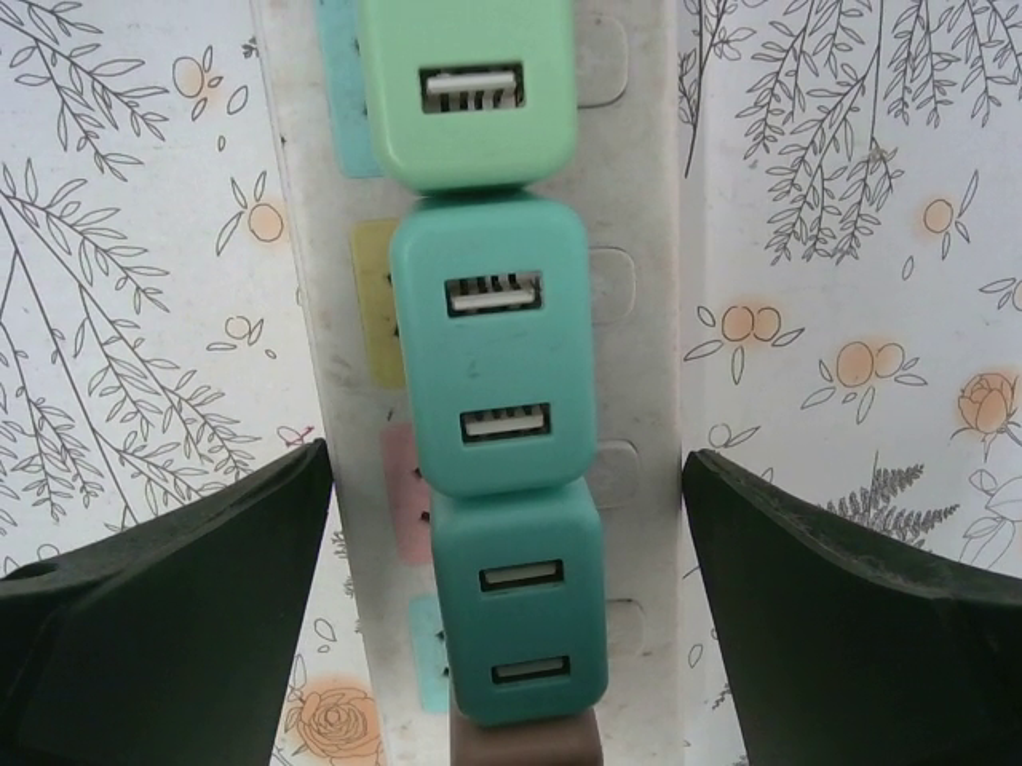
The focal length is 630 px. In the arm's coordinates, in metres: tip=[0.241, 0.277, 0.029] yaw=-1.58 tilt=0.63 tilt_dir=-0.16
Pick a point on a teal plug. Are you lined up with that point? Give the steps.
Teal plug: pixel (516, 557)
Where the gripper would land if it went straight down: (506, 461)
Error right in the picture ≈ -0.004 m
Error up in the picture ≈ 0.007 m, ignoring height (the point only appears below the landing spot because of the viewpoint)
Picture right, in the arm's axes = (cos(yaw), sin(yaw)) = (cos(-1.58), sin(-1.58)) = (-0.009, -1.000)
Picture up, in the arm's axes = (-sin(yaw), cos(yaw)) = (1.000, -0.009)
Move = error right * picture right + error up * picture up = -0.004 * (-0.009, -1.000) + 0.007 * (1.000, -0.009) = (0.007, 0.004) m
Target = tip + move = (0.241, 0.277) + (0.007, 0.004) = (0.248, 0.281) m
Length of the move = sqrt(0.007^2 + 0.004^2) = 0.008 m
Lined up (within 0.02 m)? 0.008 < 0.02, so yes
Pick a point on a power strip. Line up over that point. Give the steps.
Power strip: pixel (618, 182)
Where the gripper would land if it went straight down: (506, 461)
Error right in the picture ≈ 0.020 m
Error up in the picture ≈ 0.062 m
Picture right, in the arm's axes = (cos(yaw), sin(yaw)) = (cos(-1.58), sin(-1.58)) = (-0.009, -1.000)
Picture up, in the arm's axes = (-sin(yaw), cos(yaw)) = (1.000, -0.009)
Move = error right * picture right + error up * picture up = 0.020 * (-0.009, -1.000) + 0.062 * (1.000, -0.009) = (0.062, -0.021) m
Target = tip + move = (0.241, 0.277) + (0.062, -0.021) = (0.303, 0.256) m
Length of the move = sqrt(0.062^2 + (-0.021)^2) = 0.065 m
Lined up already (within 0.02 m)? 0.065 >= 0.02, so no
